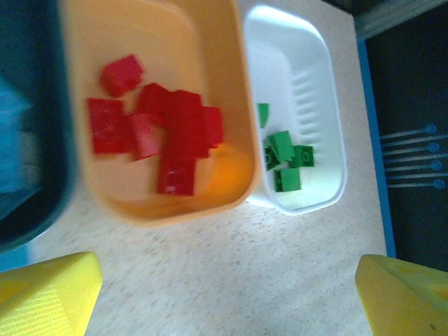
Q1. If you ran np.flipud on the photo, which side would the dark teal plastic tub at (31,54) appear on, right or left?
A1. left

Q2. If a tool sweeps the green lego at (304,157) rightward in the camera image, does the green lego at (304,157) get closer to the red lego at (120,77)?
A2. no

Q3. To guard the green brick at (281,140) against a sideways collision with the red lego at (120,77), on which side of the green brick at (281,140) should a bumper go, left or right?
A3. left

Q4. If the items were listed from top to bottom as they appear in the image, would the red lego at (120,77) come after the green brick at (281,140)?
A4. no

